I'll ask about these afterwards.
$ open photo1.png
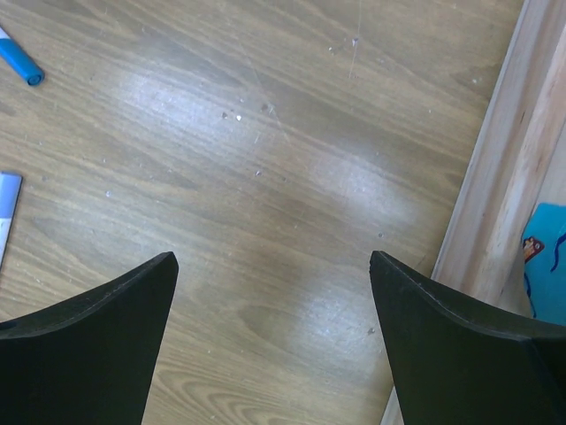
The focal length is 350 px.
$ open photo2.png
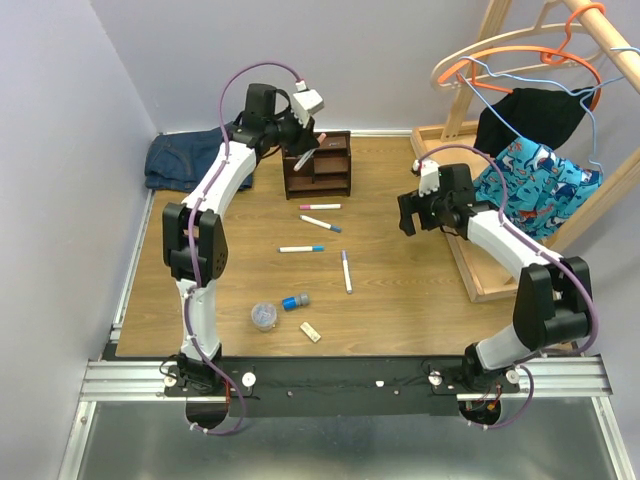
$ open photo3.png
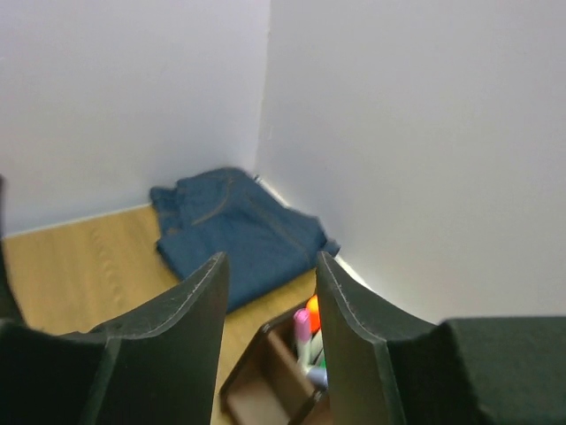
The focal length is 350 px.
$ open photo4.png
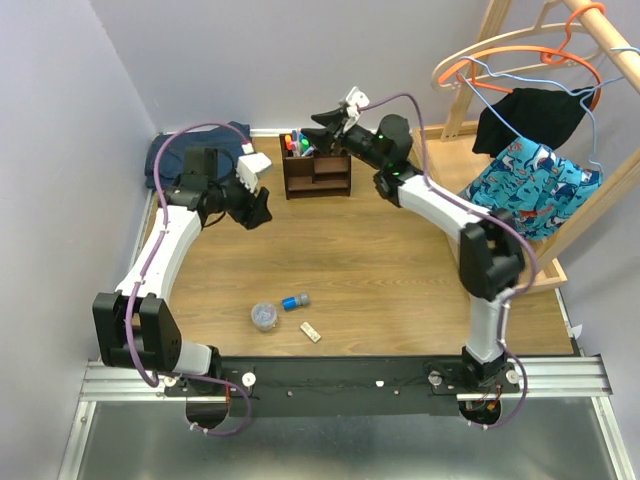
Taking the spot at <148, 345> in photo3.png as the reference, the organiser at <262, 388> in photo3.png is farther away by 30 cm.
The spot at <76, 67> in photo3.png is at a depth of 50 cm.
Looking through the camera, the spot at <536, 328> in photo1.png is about 6 cm away.
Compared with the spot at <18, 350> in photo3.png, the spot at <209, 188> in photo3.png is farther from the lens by 64 cm.
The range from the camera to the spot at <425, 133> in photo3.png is 42 cm.
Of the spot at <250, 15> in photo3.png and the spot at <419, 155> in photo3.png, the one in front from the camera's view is the spot at <419, 155> in photo3.png.
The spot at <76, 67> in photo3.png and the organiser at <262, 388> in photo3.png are 51 cm apart.
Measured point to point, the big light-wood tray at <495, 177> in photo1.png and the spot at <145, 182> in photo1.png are 21 cm apart.
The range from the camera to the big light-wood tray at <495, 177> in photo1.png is 19 cm.
